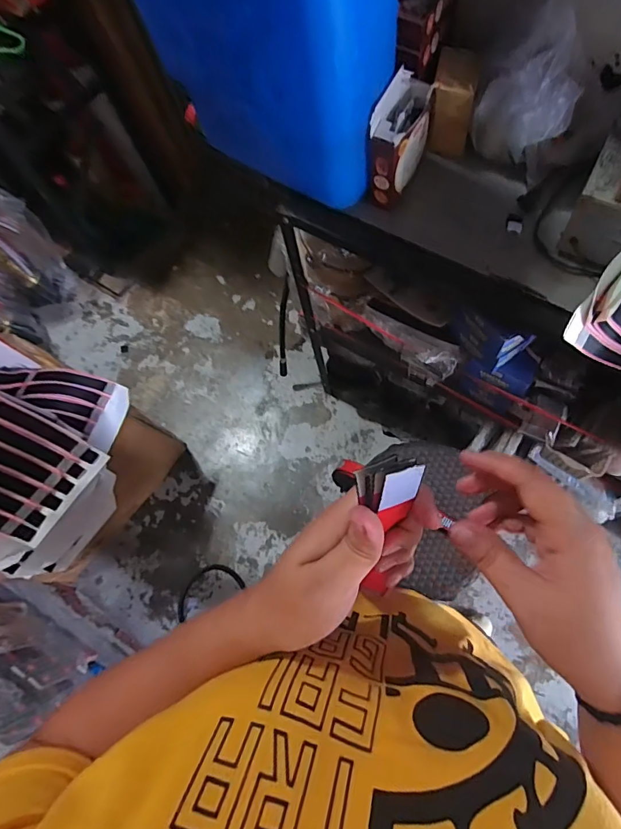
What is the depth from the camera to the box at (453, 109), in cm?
73.0
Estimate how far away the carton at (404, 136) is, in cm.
69.5
